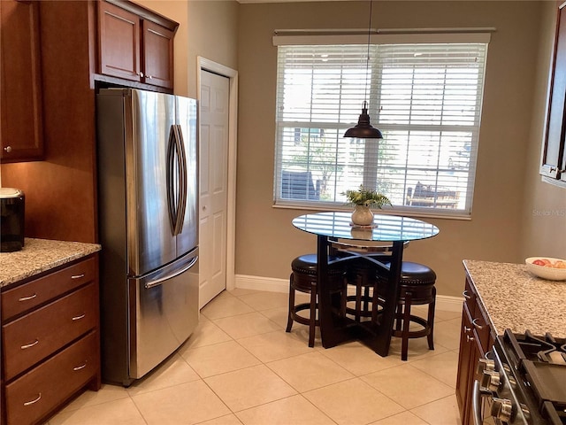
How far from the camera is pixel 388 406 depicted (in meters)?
2.73

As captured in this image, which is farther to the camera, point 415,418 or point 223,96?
point 223,96

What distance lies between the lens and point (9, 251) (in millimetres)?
2426

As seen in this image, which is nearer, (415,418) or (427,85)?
(415,418)

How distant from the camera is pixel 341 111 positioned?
430 cm

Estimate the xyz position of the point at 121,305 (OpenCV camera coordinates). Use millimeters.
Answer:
(-921, 533, 2713)

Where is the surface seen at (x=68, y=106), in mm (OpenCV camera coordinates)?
(-1157, -570, 2564)

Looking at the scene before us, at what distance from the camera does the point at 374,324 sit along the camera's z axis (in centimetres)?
347

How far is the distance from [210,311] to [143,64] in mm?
2101

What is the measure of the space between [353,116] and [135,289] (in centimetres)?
253

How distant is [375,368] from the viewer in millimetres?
3172

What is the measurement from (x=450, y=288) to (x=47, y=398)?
3.30 meters

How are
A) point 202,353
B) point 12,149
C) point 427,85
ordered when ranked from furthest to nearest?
point 427,85 > point 202,353 > point 12,149

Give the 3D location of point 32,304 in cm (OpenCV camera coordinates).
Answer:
(-117, 43, 221)

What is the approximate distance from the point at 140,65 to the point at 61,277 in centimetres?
140

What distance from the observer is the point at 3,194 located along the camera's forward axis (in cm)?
242

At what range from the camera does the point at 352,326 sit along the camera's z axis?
3.56 m

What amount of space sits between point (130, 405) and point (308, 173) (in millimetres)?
2567

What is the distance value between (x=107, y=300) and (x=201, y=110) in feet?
5.55

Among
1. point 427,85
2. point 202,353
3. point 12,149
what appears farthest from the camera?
point 427,85

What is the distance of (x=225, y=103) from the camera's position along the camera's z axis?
4.25m

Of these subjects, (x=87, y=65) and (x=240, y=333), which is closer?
(x=87, y=65)

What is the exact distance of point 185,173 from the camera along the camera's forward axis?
2.98m
